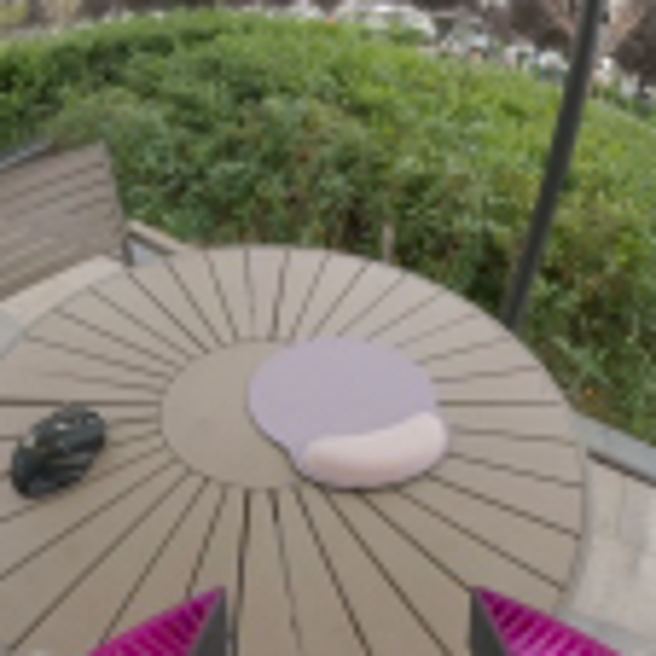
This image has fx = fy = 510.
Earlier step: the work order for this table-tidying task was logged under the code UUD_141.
(1) Quick one: how much further out is the green hedge at (345, 136) than the point at (415, 531)? Answer in a sentence.
Solution: The depth gap between the point at (415, 531) and the farther green hedge at (345, 136) is 1.620 m.
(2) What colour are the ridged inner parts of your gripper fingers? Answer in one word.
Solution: Magenta
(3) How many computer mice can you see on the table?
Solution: There is one computer mouse on the table.
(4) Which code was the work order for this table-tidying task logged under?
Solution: It was UUD_141.
(5) From this vantage point, how far off is the point at (217, 397)? Answer in a sentence.
Solution: In camera coordinates, the point at (217, 397) has a depth of 0.597 m.
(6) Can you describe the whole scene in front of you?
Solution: I'm looking at a round, slatted outdoor table with a dark mouse on the left and a pale purple mouse pad with a padded wrist rest near the middle. A slatted chair stands at the left, and a dark pole rises on the right. Behind the table is a thick green hedge.
